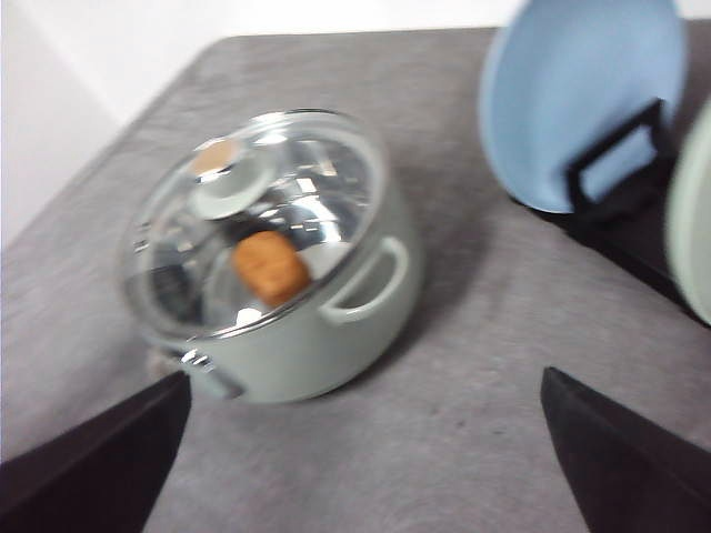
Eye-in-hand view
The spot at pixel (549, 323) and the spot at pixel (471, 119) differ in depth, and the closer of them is the spot at pixel (549, 323).
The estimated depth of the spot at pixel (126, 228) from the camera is 714 mm.
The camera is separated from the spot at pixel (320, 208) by 499 mm.
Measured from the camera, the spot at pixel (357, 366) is 406 mm away.
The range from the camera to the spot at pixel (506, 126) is 409 mm.
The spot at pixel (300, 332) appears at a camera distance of 354 mm.
